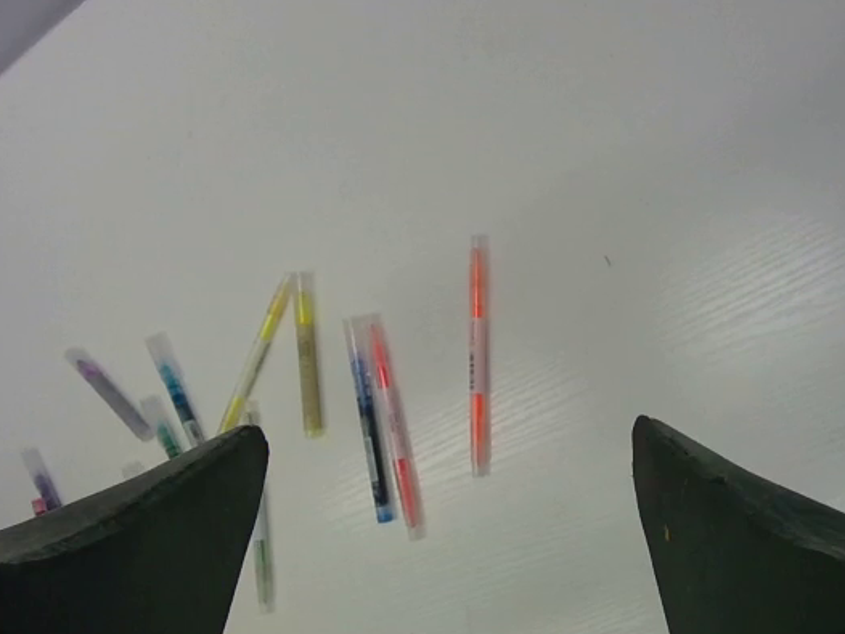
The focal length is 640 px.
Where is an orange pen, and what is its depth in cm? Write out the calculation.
Position in the image: (477, 257)
Endpoints: (477, 236), (481, 475)
Span in the image = sqrt((481 - 477)^2 + (475 - 236)^2) = 239 px
Actual span: about 15.4 cm
Depth = focal length * actual span / span in the image = 640 * 15.4 / 239 = 41.2 cm
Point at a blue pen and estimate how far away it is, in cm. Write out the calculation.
Position in the image: (357, 349)
Endpoints: (353, 323), (388, 521)
Span in the image = sqrt((388 - 353)^2 + (521 - 323)^2) = 201 px
Actual span: about 13.7 cm
Depth = focal length * actual span / span in the image = 640 * 13.7 / 201 = 43.6 cm
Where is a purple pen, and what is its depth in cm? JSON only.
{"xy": [82, 361], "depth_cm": 54.4}
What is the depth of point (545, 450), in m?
0.39
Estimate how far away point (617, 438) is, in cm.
37.2
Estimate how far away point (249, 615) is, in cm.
46.0
